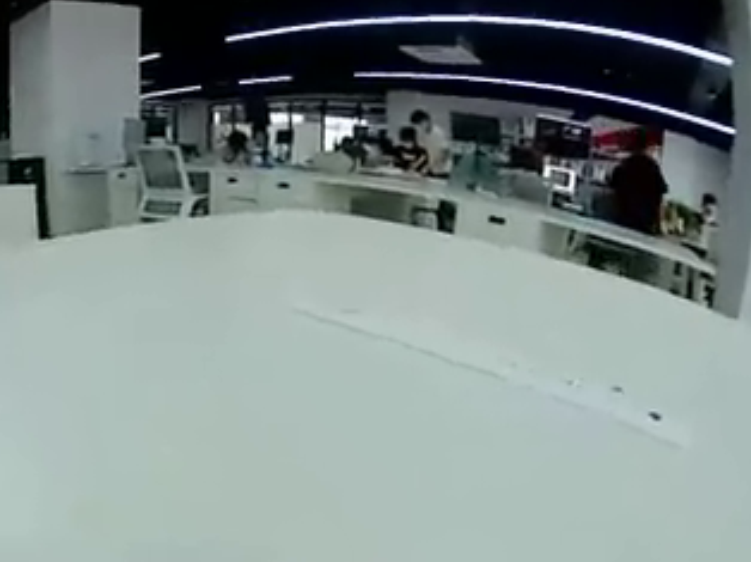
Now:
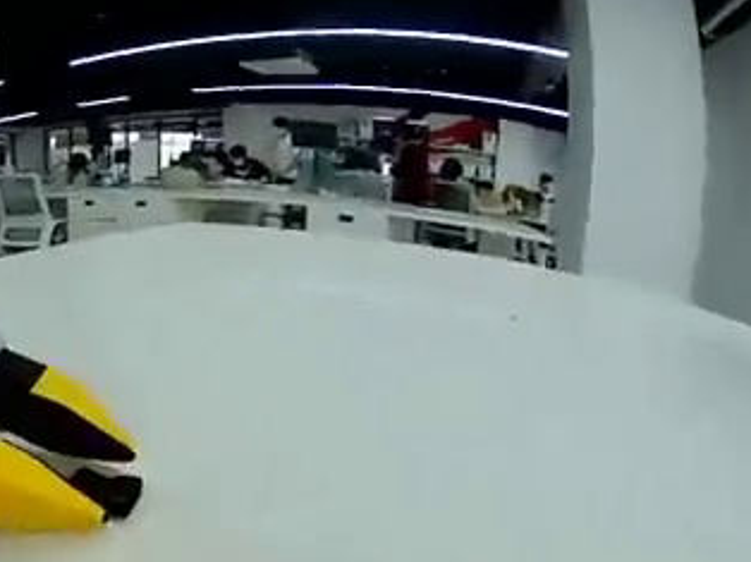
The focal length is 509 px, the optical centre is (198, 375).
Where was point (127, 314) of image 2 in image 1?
[63, 329]
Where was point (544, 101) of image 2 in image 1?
[710, 114]
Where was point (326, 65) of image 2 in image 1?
[488, 56]
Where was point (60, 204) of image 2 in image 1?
[203, 179]
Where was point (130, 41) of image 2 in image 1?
[284, 20]
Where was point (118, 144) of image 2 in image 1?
[280, 124]
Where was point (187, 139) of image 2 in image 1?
[351, 124]
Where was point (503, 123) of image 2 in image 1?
[667, 134]
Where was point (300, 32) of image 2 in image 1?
[457, 18]
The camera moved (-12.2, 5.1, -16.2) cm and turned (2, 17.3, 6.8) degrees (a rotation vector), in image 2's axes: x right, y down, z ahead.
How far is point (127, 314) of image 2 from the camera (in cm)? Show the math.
In image 1: (63, 329)
Lens distortion: small
Without the rotation = (63, 329) rotated by (-2, -17.3, -6.8) degrees = (-125, 370)
Shift in x = -125 - 127 = -252 px
Pixels from centre = -125 - 198 = -323 px
Depth = (focal length * move right - pixels from centre * move ahead) / shift = (509 * (-12.2) - (-323) * (-16.2)) / (-252) = (-6209.8 - 5232.6) / (-252) = -11442.4 / (-252) = 45.4 cm
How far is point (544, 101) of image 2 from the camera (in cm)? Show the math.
In image 1: (710, 114)
Lens distortion: too large to triangulate
Estimated depth: about 368.5 cm
